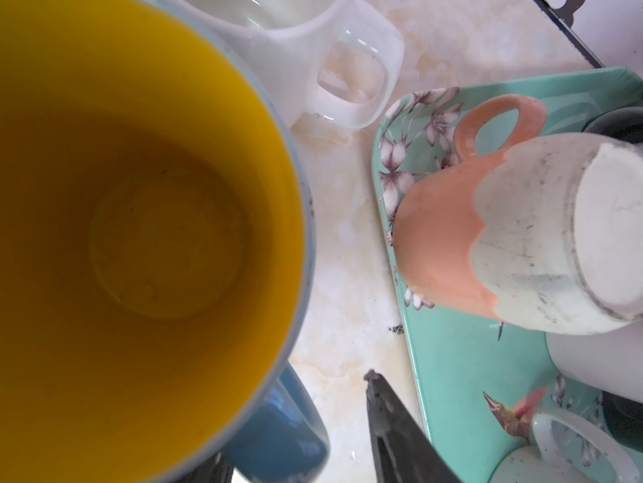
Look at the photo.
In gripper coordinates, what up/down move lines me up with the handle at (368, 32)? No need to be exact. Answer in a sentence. The up/down move of the end effector in its own frame that lines it up with the handle at (368, 32) is 4 inches up.
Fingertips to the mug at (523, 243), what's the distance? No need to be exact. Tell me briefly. Around 4 inches to the mug at (523, 243).
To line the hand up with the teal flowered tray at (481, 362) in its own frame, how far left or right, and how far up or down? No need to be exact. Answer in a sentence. The in-plane displacement from the gripper axis to the teal flowered tray at (481, 362) amounts to 5 inches to the right and 3 inches down.
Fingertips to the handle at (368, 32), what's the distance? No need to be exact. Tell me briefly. Around 5 inches to the handle at (368, 32).
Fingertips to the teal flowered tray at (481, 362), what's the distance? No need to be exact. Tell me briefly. Around 7 inches to the teal flowered tray at (481, 362).
